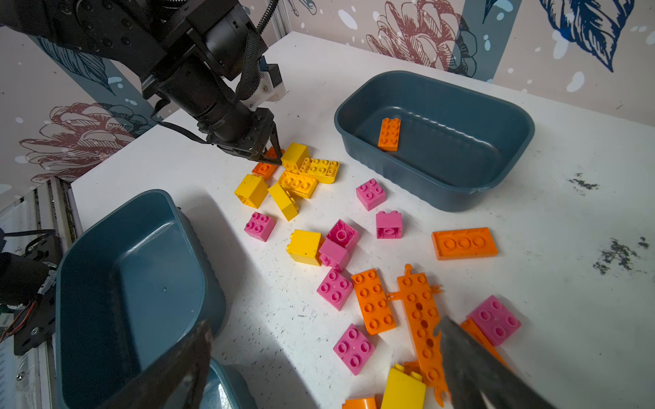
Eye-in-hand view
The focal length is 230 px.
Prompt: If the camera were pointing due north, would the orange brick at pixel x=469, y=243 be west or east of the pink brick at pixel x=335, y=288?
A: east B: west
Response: A

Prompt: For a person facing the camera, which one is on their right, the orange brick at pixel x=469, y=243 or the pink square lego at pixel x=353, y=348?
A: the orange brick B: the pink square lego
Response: B

